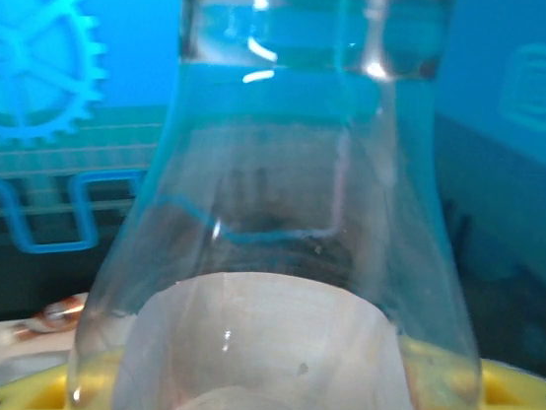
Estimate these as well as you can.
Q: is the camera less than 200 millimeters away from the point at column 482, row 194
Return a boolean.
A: false
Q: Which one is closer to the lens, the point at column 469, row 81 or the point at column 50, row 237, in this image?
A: the point at column 469, row 81
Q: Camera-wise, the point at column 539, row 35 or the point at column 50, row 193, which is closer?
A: the point at column 539, row 35
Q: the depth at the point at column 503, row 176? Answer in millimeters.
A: about 444 millimeters
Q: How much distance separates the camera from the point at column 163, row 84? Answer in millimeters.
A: about 607 millimeters
